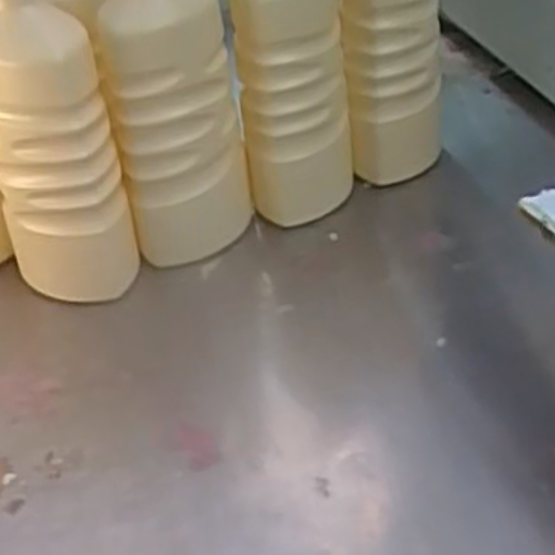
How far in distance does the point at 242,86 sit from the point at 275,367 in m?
0.196

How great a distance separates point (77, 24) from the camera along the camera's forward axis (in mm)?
561

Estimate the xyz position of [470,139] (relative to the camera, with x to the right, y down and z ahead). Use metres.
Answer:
(0.167, -0.120, 0.805)

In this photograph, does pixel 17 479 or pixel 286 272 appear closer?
pixel 17 479

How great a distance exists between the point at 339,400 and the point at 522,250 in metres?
0.178

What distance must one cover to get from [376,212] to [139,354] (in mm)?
217

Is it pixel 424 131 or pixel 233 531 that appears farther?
pixel 424 131

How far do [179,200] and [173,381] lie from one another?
0.424 ft

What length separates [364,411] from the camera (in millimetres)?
536

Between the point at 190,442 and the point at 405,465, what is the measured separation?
0.121 metres

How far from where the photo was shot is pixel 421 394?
1.786 ft

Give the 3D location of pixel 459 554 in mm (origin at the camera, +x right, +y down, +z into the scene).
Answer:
(87, 132, 446)

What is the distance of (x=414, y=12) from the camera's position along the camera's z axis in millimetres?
653

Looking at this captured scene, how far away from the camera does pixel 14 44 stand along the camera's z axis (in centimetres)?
53.7

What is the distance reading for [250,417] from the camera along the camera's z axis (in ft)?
1.767

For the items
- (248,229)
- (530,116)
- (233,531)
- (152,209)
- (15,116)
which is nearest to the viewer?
(233,531)

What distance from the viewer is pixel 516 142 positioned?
2.545 ft

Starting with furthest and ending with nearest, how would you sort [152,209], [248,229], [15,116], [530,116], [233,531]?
[530,116], [248,229], [152,209], [15,116], [233,531]

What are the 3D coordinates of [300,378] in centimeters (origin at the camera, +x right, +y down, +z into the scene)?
(1.4, 6.1, 56.5)

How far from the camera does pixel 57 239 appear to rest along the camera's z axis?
1.986ft

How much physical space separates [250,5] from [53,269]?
0.213 m

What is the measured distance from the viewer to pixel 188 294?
0.654 metres

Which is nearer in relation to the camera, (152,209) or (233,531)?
(233,531)
